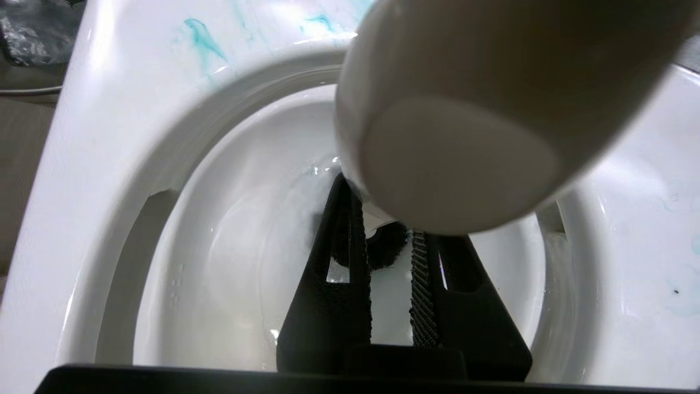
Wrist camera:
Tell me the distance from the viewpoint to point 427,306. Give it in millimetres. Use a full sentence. In this image, the depth of point 427,306 is roughly 86 mm.
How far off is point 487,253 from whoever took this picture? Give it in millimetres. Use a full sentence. Point 487,253 has a depth from the camera of 293 mm.
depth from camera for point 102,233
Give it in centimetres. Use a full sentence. Point 102,233 is at a depth of 19.8 cm.
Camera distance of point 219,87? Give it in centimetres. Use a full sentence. The camera sees point 219,87 at a depth of 19.4 cm.
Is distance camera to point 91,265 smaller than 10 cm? no
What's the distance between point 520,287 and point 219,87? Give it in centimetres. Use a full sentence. The actual distance between point 520,287 and point 219,87 is close to 25.1 cm.
